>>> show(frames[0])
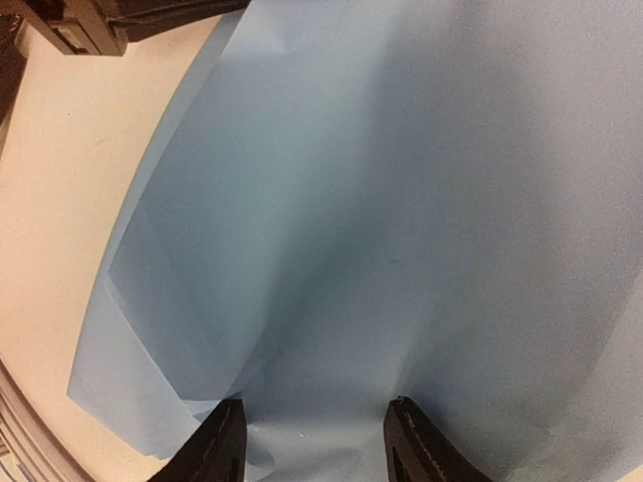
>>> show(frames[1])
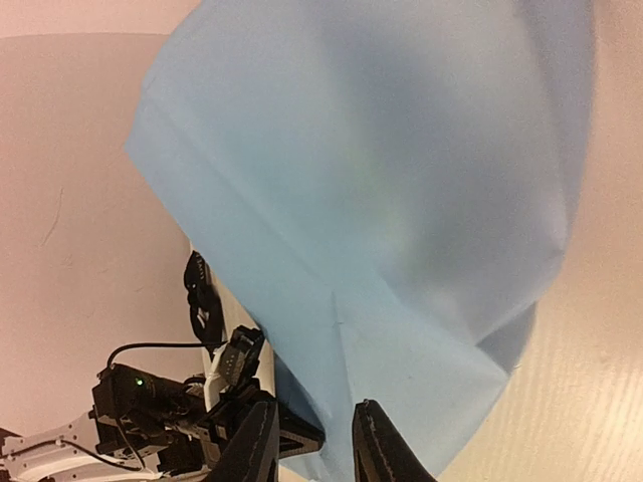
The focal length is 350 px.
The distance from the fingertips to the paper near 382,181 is 5.5 in.
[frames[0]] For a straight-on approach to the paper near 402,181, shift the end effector 1.0 in to the right and 2.3 in up.
